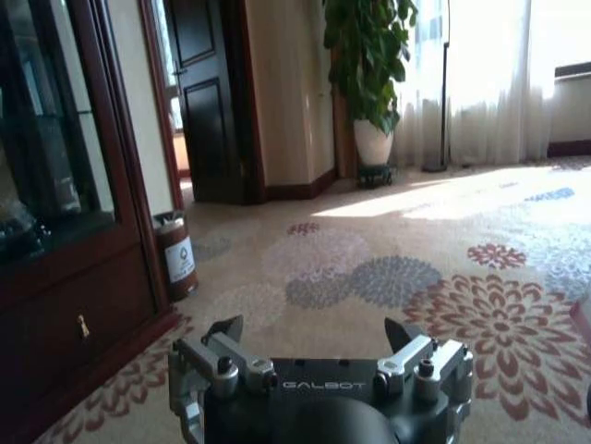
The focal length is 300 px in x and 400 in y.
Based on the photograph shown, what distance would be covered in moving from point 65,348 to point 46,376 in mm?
63

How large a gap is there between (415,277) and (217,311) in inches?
31.06

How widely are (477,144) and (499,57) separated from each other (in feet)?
1.73

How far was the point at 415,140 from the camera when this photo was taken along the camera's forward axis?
2.85 m

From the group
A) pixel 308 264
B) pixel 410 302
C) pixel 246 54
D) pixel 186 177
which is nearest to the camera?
pixel 410 302

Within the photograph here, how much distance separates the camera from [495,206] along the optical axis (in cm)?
171.7

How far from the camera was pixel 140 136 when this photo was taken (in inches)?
60.94

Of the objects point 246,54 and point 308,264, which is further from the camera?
point 246,54

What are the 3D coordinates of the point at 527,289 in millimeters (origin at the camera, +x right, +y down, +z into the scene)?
(792, 168, 1031)

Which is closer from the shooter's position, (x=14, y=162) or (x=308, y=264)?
(x=14, y=162)

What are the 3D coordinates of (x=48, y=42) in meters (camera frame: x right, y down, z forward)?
(-0.699, -0.379, 0.831)

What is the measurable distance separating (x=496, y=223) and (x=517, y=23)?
1581mm

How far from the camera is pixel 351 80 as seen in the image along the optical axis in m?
2.29

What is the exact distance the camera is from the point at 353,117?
2378 mm

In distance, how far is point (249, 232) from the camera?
1.93 metres

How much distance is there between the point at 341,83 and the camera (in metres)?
2.44

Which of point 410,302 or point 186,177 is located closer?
point 410,302

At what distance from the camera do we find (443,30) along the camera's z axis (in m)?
2.53

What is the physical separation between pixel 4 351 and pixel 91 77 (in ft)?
1.96

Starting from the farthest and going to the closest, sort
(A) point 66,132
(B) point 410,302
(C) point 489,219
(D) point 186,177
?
(D) point 186,177
(C) point 489,219
(B) point 410,302
(A) point 66,132

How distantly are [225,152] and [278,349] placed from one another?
1870mm

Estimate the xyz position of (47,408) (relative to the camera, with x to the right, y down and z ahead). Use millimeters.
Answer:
(-683, 374, 808)

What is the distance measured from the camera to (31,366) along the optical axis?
0.79 m
